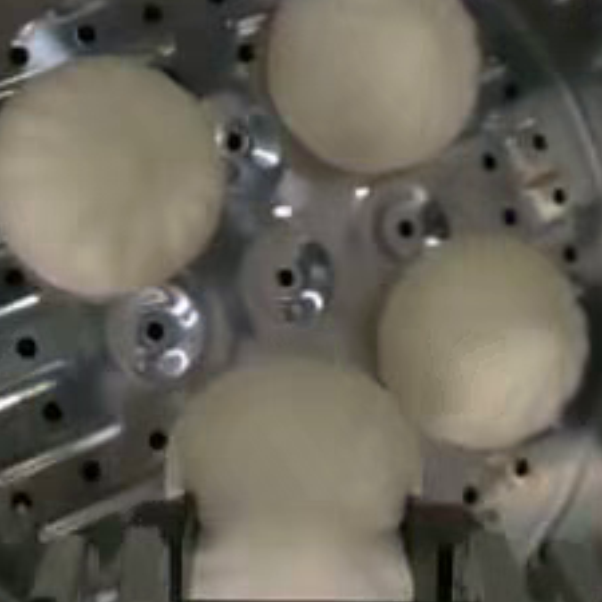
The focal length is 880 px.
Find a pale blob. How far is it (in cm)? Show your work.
Location: (103, 185)
Opposite edges: (72, 63), (133, 290)
Span in pixels = √((133 − 72)² + (290 − 63)²) = 235 px
Actual span ≈ 7.1 cm
Depth = focal length × actual span ÷ span in pixels = 880 × 7.1 ÷ 235 = 26.6 cm
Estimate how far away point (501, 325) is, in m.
0.285
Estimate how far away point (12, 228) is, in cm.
26.1
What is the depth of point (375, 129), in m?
0.299
